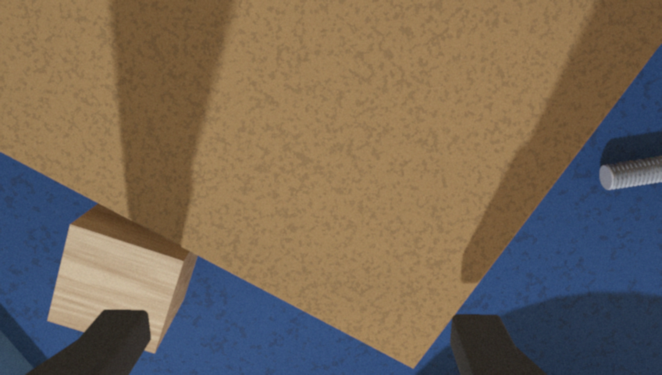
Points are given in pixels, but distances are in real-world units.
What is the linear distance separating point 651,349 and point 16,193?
0.22 m

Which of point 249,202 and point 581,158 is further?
point 581,158

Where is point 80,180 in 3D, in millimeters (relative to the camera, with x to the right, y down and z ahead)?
(-57, -2, 116)

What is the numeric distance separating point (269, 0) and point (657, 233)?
143 mm

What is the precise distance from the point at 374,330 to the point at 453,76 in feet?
0.21

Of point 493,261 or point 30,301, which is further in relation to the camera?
point 30,301

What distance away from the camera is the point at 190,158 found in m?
0.11

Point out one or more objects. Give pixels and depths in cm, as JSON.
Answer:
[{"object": "block", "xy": [119, 273], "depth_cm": 13.4}]

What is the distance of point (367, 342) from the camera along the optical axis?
12.9cm

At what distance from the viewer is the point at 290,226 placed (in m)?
0.12

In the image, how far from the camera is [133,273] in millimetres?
135

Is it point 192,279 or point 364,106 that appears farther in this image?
point 192,279

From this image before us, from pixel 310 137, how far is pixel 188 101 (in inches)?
1.09

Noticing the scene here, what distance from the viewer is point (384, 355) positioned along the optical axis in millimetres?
178

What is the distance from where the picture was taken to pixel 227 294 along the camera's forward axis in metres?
0.17

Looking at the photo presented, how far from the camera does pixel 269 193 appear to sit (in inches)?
4.60

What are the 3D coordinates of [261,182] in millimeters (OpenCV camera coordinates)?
(-16, -1, 116)

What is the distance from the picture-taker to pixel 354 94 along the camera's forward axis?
11.0 cm
